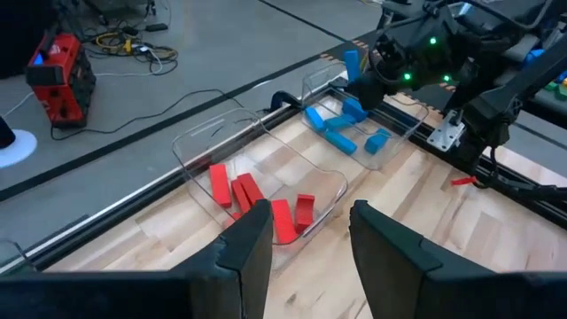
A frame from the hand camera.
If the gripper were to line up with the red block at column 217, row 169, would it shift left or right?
left
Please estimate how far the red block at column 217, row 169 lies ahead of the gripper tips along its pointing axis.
0.40 m
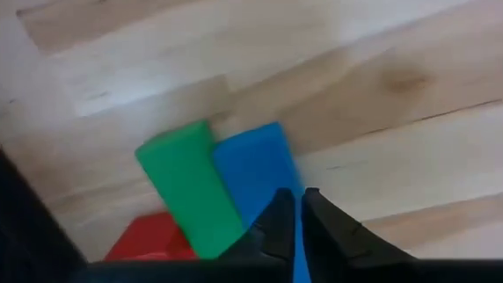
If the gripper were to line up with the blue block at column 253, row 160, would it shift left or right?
left
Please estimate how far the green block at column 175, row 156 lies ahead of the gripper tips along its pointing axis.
0.01 m
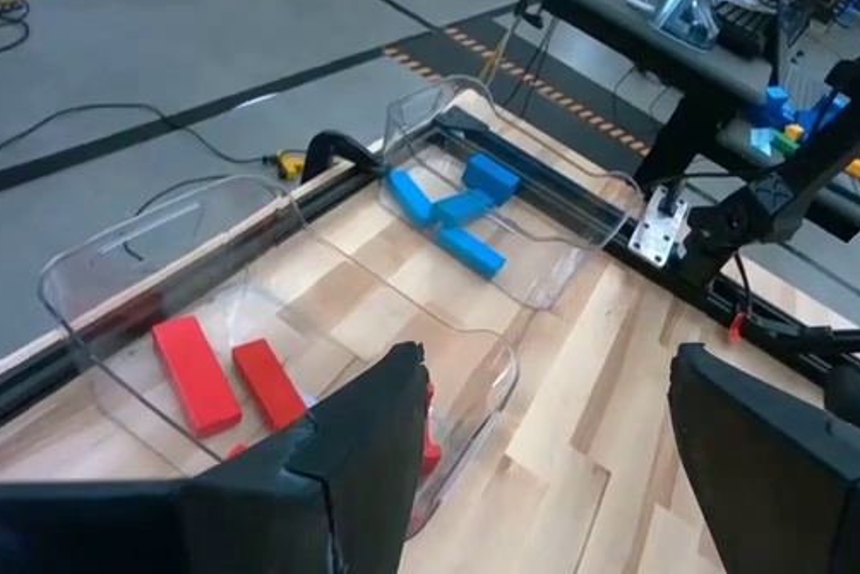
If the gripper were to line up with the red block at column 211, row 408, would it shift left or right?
left
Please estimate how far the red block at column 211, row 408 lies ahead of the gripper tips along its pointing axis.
0.22 m
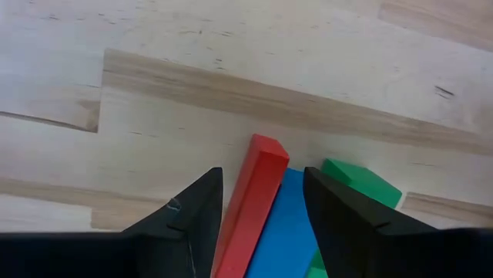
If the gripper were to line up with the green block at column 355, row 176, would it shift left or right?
right
